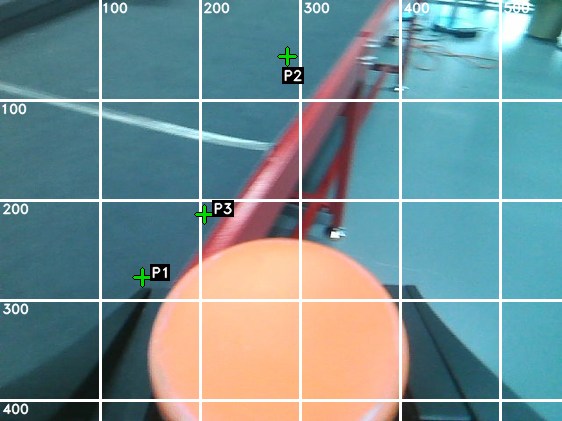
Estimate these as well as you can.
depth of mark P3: 57.4 cm.
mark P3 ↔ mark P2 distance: 50.2 cm.
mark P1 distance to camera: 48.8 cm.
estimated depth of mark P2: 93.9 cm.
